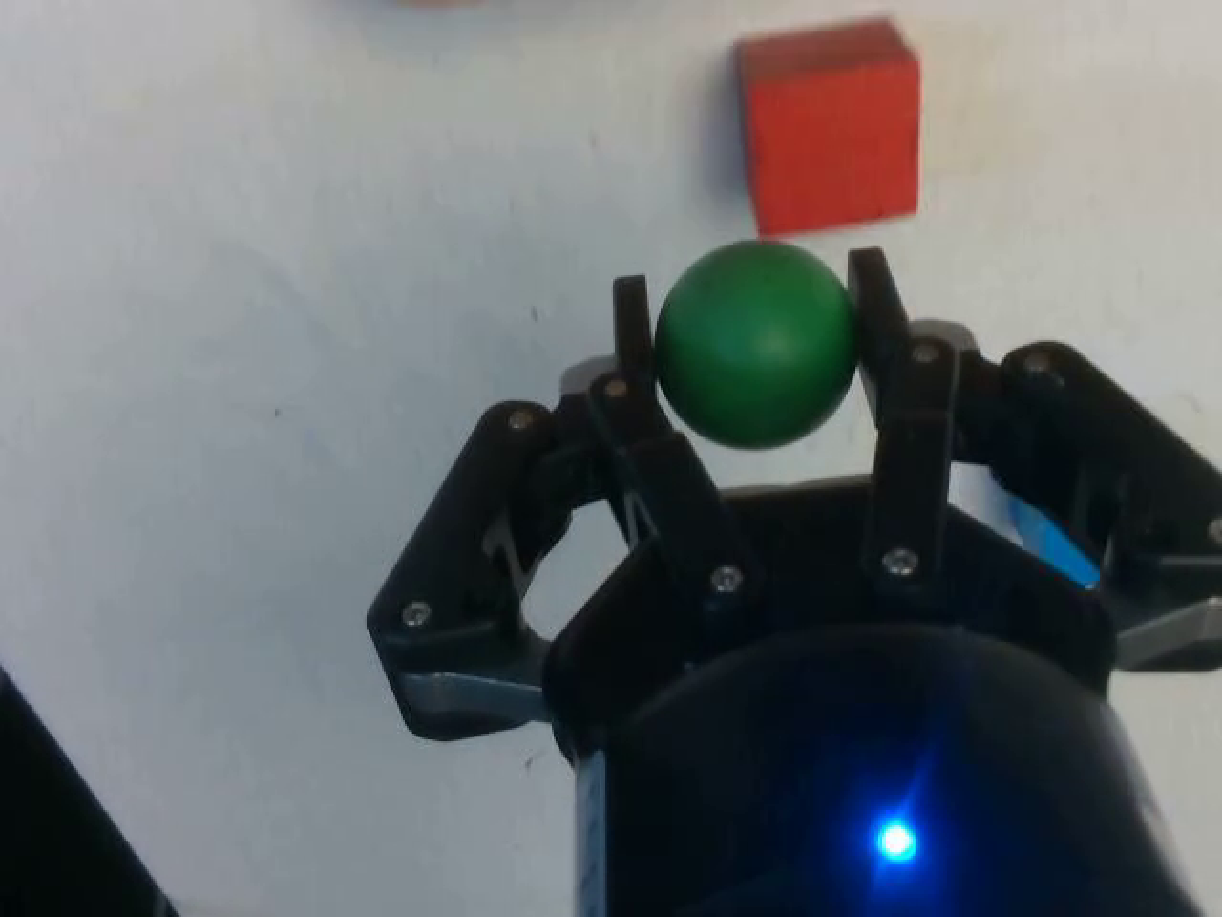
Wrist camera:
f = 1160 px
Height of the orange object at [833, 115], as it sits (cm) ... 5
